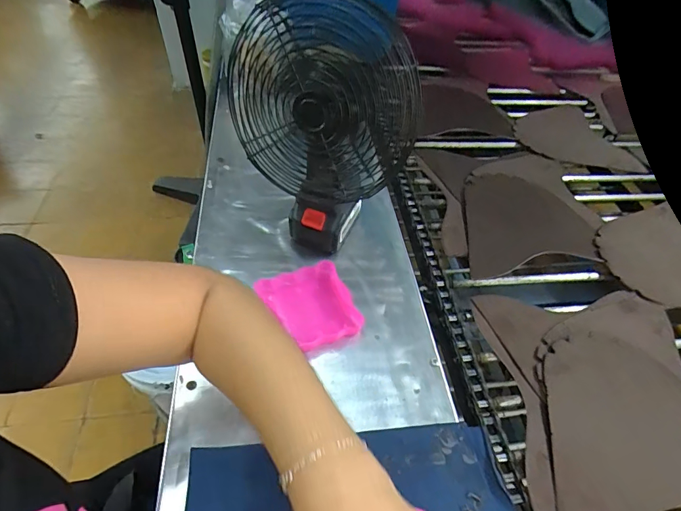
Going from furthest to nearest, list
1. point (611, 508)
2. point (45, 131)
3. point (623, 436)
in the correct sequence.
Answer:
point (45, 131), point (623, 436), point (611, 508)

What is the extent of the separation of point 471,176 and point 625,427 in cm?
43.0

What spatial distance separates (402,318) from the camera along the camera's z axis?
1.683 feet

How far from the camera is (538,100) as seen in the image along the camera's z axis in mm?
973

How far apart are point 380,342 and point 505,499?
19.7cm

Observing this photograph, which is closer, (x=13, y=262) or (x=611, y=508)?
(x=13, y=262)

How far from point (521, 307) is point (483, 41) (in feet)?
3.094

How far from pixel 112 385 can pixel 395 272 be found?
0.918m

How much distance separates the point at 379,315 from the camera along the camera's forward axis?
512 mm

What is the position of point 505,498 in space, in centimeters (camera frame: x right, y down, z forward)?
(15.9, 23.4, 39.1)

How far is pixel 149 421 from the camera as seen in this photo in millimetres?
1134

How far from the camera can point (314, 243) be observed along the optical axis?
0.563 metres

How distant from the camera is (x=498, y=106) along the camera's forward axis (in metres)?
0.941

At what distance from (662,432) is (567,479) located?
0.133m

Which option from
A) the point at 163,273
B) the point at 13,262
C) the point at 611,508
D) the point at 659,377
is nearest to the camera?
the point at 13,262

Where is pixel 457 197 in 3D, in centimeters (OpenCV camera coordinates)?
(19.9, -9.9, 69.2)

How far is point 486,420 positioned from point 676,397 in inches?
9.25

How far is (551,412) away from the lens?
45.7 cm

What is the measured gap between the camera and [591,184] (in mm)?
758

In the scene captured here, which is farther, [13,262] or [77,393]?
[77,393]

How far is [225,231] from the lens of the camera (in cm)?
59.3

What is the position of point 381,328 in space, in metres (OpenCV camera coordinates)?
(0.051, 0.090, 0.501)

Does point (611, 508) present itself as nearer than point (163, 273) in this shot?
No
